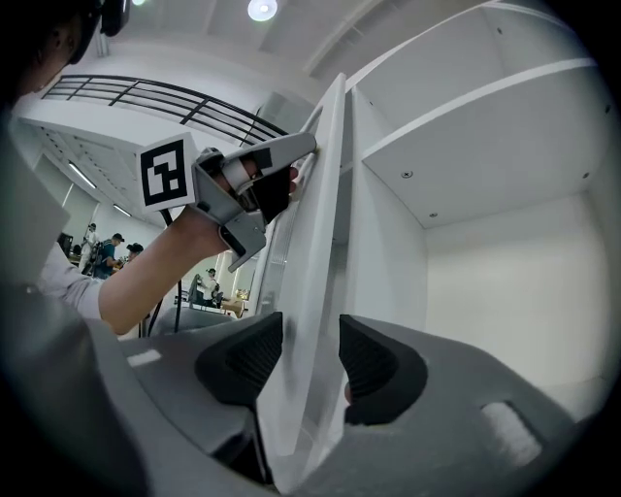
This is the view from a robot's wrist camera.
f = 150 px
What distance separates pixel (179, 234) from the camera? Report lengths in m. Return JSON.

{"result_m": 0.126}

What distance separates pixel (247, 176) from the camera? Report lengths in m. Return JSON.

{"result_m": 0.131}

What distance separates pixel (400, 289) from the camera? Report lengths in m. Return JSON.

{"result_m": 0.167}

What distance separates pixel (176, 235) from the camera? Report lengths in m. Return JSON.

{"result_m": 0.124}

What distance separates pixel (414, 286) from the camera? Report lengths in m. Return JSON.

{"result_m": 0.200}

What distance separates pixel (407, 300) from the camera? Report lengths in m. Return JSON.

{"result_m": 0.178}

